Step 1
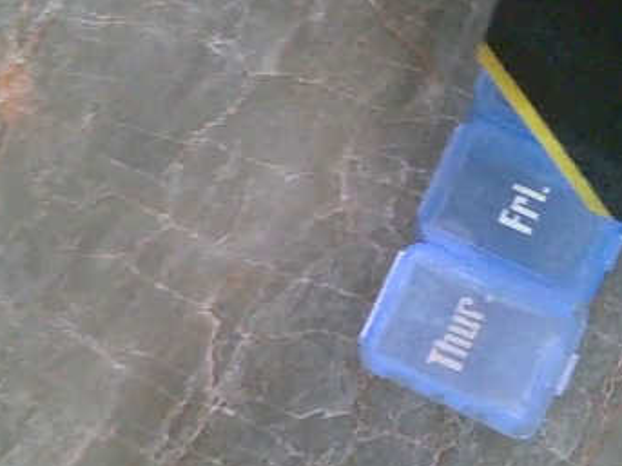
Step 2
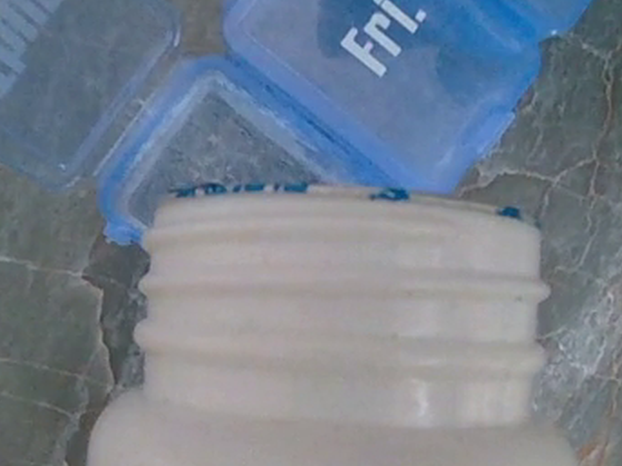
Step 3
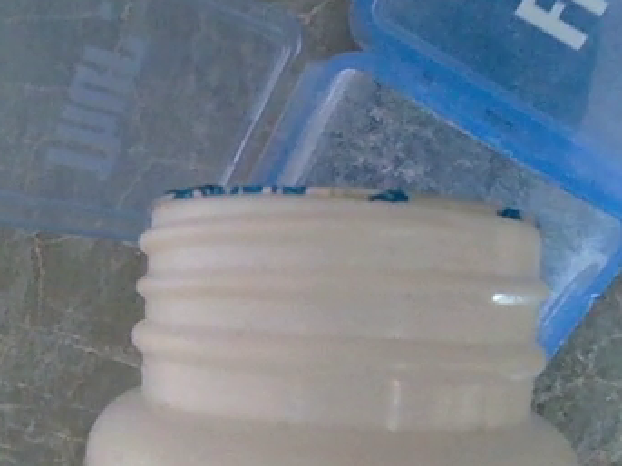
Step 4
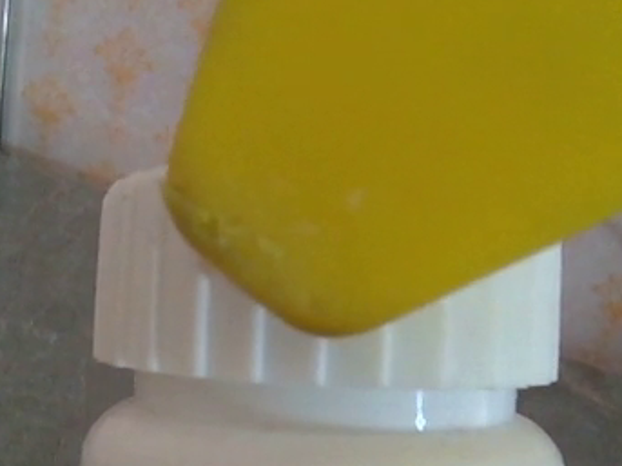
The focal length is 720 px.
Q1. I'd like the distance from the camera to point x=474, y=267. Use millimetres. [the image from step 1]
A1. ~146 mm

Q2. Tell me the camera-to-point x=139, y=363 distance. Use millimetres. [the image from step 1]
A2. ~169 mm

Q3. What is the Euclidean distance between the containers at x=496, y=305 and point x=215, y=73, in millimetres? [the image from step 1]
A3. ~86 mm

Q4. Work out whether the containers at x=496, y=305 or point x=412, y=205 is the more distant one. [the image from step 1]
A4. Point x=412, y=205

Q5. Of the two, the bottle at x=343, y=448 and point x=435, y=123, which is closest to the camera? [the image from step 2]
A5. The bottle at x=343, y=448

